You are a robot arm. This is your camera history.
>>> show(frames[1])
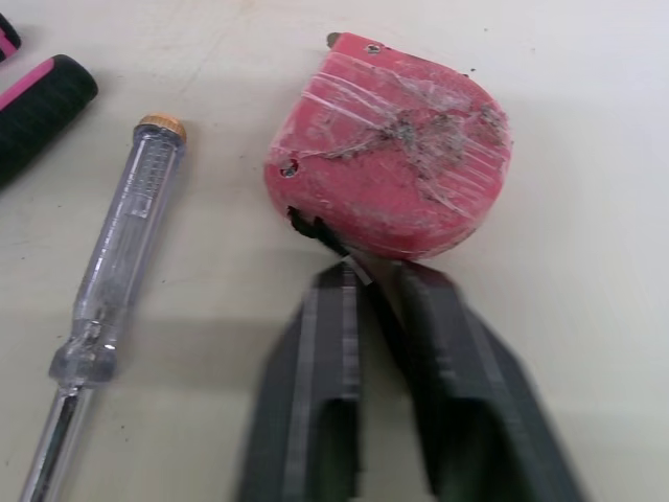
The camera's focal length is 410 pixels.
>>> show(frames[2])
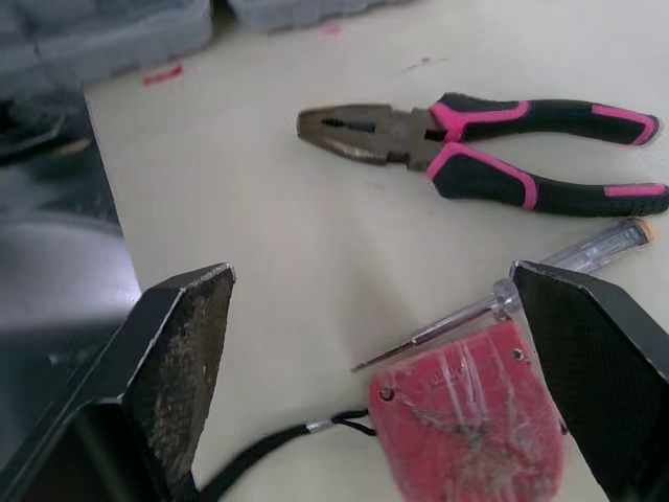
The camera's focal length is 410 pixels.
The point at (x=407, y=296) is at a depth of 0.157 meters.
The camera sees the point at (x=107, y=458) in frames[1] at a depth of 0.084 meters.
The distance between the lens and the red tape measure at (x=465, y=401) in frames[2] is 0.130 meters.
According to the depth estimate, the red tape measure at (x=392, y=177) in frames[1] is 0.093 meters from the camera.
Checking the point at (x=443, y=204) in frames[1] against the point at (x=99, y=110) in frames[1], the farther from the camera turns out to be the point at (x=99, y=110) in frames[1].
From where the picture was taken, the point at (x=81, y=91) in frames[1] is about 0.113 meters away.
